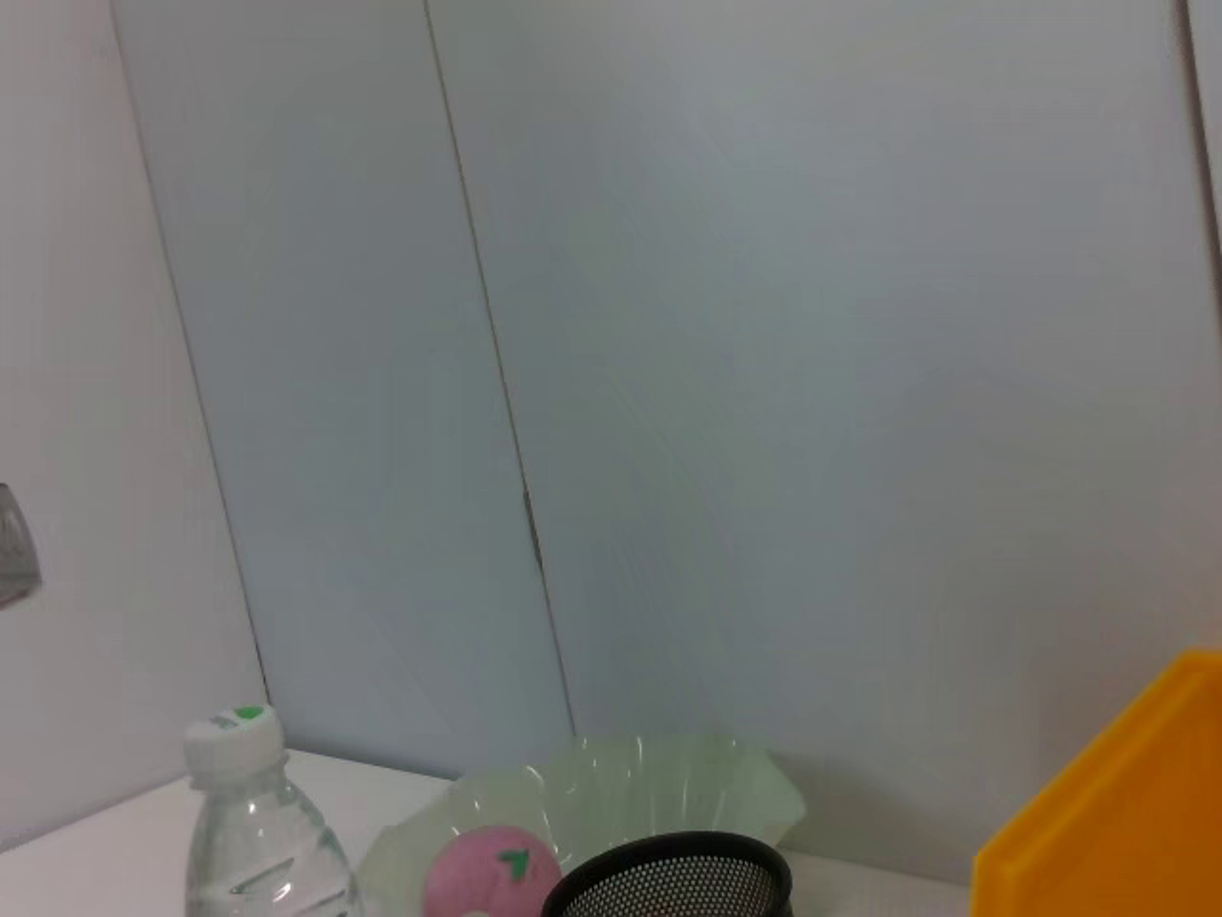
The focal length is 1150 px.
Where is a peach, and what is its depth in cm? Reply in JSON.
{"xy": [493, 877], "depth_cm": 53.7}
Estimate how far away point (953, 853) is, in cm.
54.8
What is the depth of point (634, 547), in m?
0.646
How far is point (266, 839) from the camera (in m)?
0.401
